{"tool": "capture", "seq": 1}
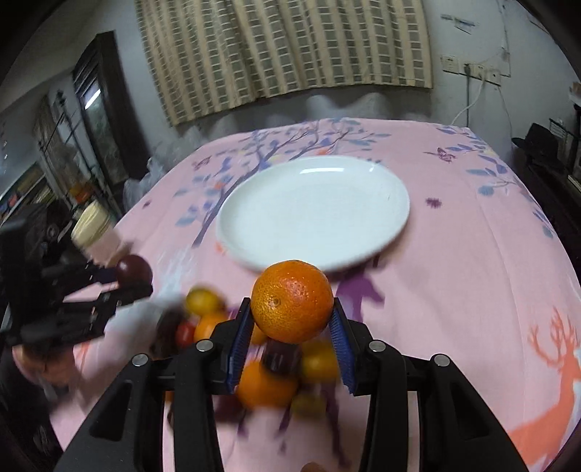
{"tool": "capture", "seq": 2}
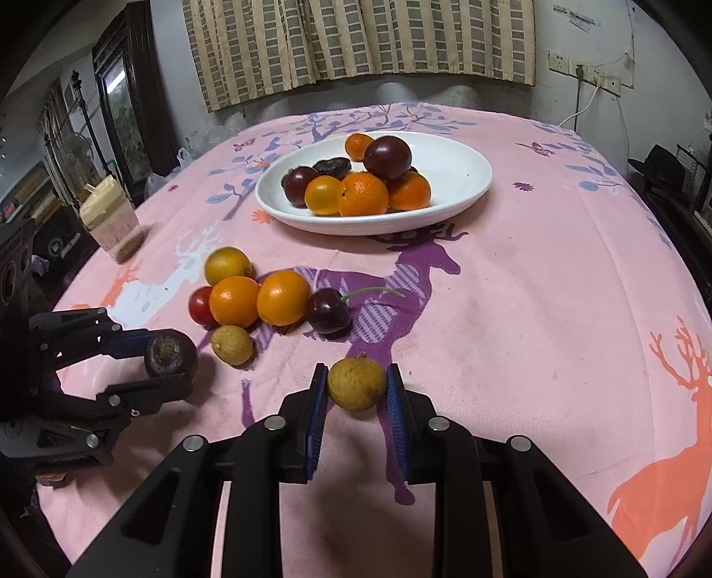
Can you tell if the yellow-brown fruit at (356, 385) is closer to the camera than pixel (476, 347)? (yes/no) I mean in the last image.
yes
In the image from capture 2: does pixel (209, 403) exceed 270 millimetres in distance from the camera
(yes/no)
no
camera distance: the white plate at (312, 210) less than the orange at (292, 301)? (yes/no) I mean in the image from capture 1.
no
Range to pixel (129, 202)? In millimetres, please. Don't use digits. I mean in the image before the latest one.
one thousand twenty-two millimetres
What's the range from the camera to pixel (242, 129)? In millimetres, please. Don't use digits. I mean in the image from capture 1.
one thousand one hundred four millimetres
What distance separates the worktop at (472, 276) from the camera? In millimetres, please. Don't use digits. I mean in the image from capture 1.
one hundred seventy-seven millimetres
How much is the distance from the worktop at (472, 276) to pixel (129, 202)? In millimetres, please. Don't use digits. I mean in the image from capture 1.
one thousand four hundred thirty-six millimetres
